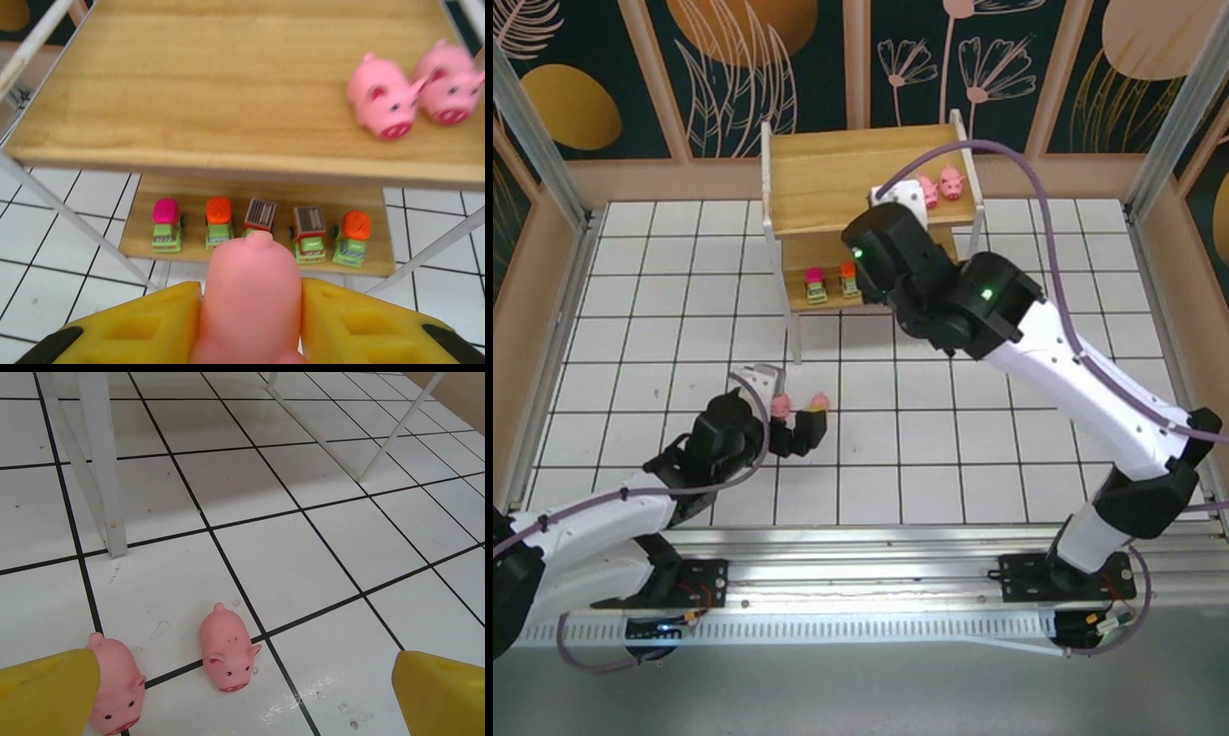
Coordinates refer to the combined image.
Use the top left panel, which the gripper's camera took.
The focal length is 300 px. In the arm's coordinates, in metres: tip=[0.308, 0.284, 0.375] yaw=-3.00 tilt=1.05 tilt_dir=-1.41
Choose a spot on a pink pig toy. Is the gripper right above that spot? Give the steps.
Pink pig toy: at (250, 291)
Where the gripper would land: (248, 295)
Error right in the picture ≈ 0.001 m
Error up in the picture ≈ -0.002 m
Picture right, in the arm's axes = (cos(yaw), sin(yaw)) = (cos(-3.00), sin(-3.00)) = (-0.990, -0.141)
Picture up, in the arm's axes = (-sin(yaw), cos(yaw)) = (0.141, -0.990)
Move = error right · picture right + error up · picture up = 0.001 · (-0.990, -0.141) + (-0.002) · (0.141, -0.990) = (-0.001, 0.002) m
Goal = tip + move = (0.308, 0.284) + (-0.001, 0.002) = (0.307, 0.286) m
Length of the move = √((-0.001)² + 0.002²) = 0.002 m
Lined up (within 0.02 m)? 0.002 < 0.02, so yes
